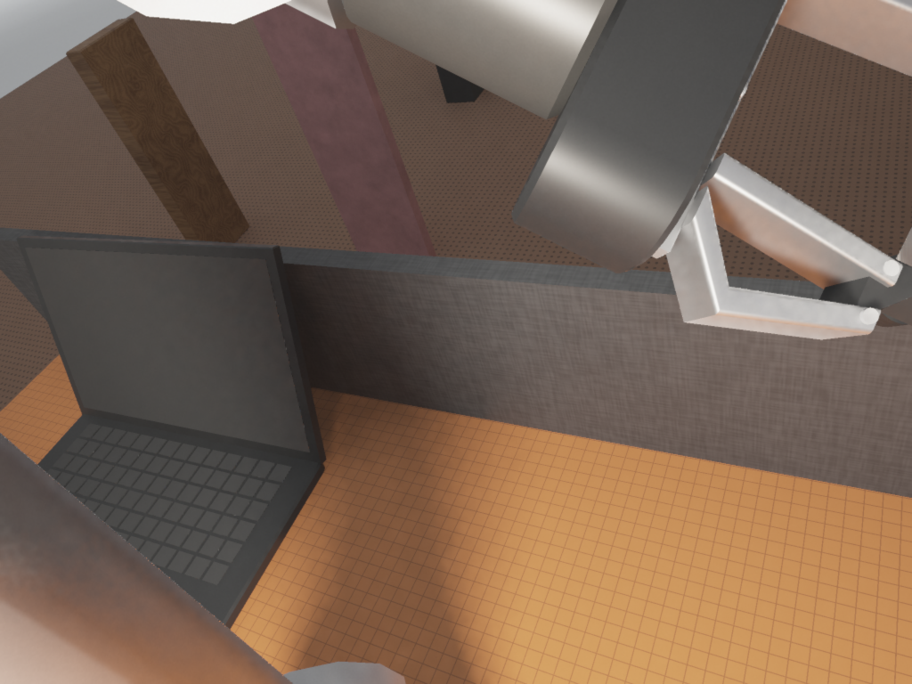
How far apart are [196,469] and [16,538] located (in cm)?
51.6

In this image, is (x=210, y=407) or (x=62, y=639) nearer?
(x=62, y=639)

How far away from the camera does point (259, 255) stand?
0.53 m

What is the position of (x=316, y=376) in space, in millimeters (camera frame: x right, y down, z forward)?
(-133, 33, 671)

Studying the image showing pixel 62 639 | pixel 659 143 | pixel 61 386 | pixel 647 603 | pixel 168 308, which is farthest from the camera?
pixel 61 386

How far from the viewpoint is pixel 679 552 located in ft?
1.55

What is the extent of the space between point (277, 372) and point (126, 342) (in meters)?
0.18

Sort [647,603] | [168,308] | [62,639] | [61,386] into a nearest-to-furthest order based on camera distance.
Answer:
[62,639]
[647,603]
[168,308]
[61,386]

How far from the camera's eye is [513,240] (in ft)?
6.75

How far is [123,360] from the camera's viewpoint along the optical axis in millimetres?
666

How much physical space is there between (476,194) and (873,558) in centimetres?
196.1

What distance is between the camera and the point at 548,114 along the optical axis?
0.701 ft

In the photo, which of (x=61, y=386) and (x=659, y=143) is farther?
(x=61, y=386)

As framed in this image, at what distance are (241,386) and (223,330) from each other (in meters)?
0.05

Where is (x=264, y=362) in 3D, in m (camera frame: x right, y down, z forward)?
(-0.158, 0.016, 0.579)

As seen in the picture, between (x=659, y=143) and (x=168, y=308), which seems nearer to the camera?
(x=659, y=143)

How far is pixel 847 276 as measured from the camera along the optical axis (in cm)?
20.8

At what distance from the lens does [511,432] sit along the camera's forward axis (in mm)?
585

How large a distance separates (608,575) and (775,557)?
106 mm

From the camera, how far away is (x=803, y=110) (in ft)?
7.00

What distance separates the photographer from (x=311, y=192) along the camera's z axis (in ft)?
8.54

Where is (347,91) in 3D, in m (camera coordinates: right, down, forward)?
(-0.266, -0.617, 1.737)

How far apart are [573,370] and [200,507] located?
338 millimetres
